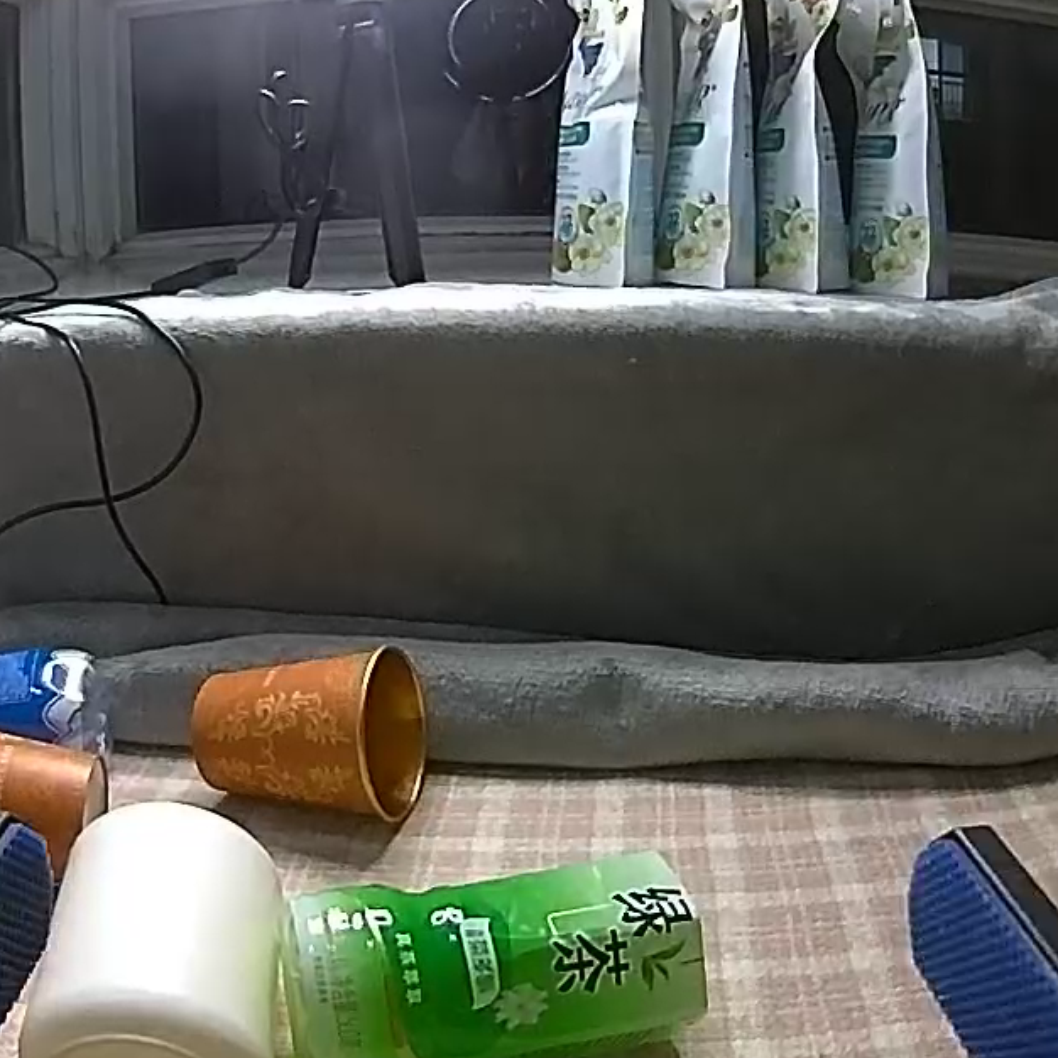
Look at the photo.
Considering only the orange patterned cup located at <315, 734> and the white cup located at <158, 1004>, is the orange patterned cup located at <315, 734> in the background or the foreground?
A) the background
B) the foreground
A
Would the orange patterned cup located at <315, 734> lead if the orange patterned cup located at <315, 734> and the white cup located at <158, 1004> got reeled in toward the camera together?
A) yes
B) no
B
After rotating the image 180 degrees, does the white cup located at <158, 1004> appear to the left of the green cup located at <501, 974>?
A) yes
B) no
B
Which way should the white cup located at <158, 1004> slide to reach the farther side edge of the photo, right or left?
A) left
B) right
B
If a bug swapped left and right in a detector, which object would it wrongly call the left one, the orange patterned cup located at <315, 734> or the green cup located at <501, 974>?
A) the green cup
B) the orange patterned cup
A
